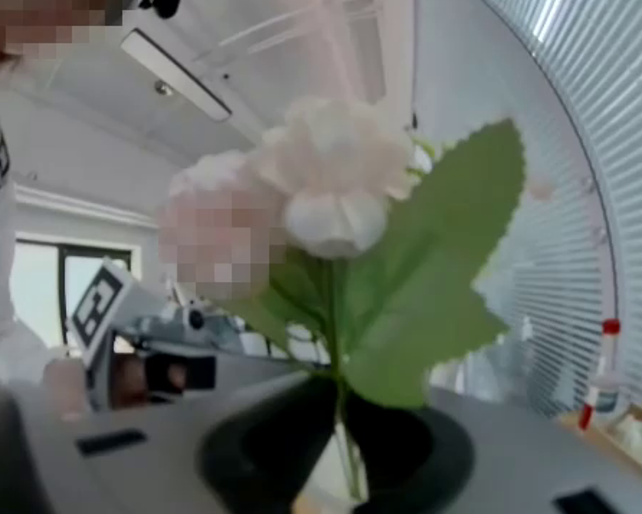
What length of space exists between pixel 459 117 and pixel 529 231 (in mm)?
612

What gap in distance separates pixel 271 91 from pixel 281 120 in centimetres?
53.7

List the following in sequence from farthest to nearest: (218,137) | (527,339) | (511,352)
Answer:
1. (218,137)
2. (511,352)
3. (527,339)

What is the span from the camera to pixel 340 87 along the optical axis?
240.1cm

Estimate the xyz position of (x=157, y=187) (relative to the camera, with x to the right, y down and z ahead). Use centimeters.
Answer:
(-222.3, -94.8, 252.0)

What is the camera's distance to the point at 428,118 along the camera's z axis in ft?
3.913

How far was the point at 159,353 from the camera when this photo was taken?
10.0 cm

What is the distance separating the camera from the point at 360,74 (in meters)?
2.129

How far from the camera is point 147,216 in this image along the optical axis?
2.318 m

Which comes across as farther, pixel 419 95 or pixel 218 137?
pixel 218 137

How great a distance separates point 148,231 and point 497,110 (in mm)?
3477

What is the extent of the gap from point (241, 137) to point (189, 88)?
152.7cm

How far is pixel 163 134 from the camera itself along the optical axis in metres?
2.434

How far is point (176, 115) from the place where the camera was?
222.1 cm

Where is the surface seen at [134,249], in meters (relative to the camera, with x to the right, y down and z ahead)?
(-2.410, -0.111, 2.338)

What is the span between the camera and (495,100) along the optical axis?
0.461 m

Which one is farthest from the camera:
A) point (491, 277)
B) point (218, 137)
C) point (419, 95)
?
point (218, 137)

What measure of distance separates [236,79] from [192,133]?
103.7 cm

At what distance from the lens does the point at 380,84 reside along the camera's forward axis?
2.351m

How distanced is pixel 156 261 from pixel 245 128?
82.93 inches

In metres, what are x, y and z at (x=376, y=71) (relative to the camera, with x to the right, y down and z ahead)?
(0.642, -2.278, 2.138)

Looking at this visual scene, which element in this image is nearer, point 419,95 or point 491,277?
point 491,277
